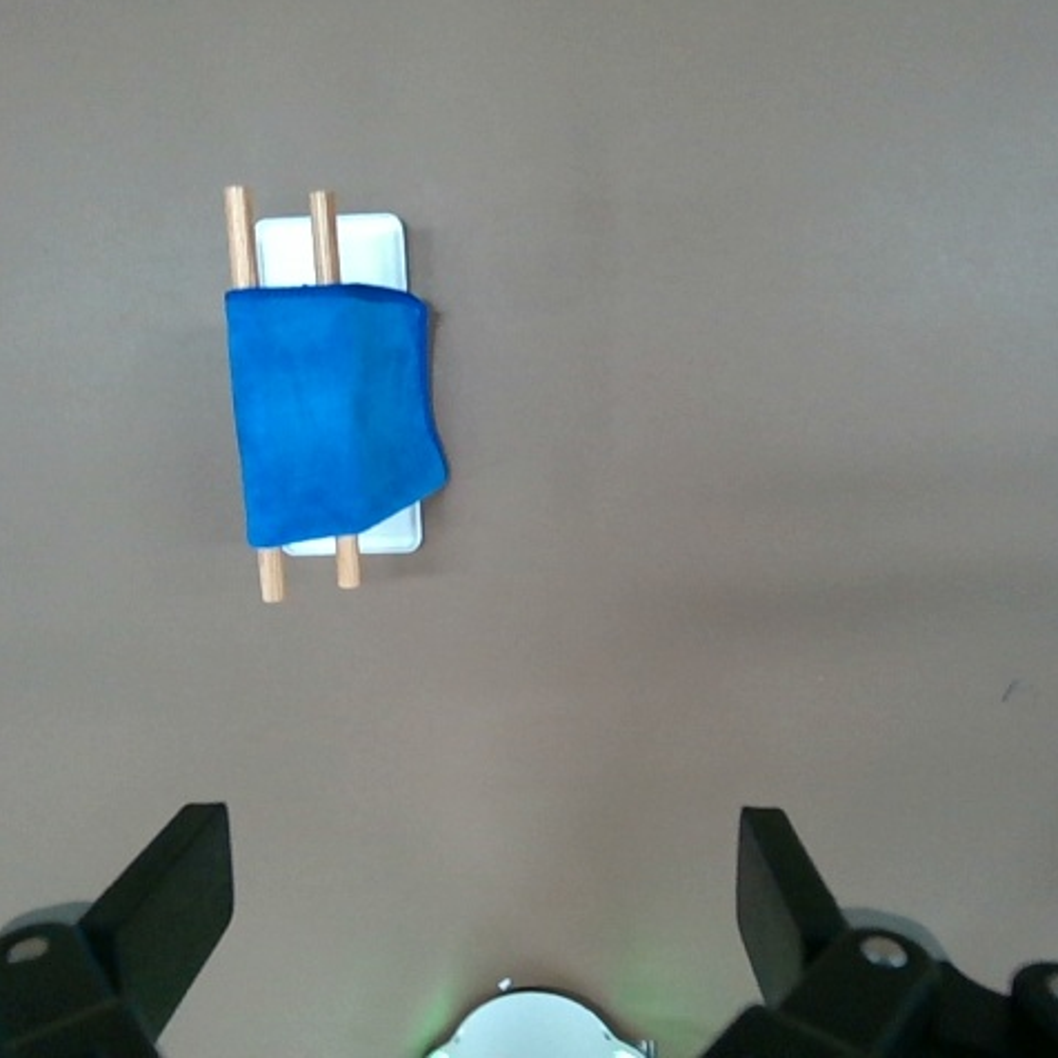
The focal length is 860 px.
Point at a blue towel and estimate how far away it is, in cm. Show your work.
Pixel: (341, 447)
Edge pixels: (324, 287), (350, 535)
Apparent size = √((350 - 324)² + (535 - 287)²) = 249 px
True size ≈ 15.0 cm
Depth = focal length × true size / apparent size = 860 × 15.0 / 249 = 51.8 cm
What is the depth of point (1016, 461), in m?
0.628
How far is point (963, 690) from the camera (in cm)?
66.2
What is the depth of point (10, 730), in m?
0.691
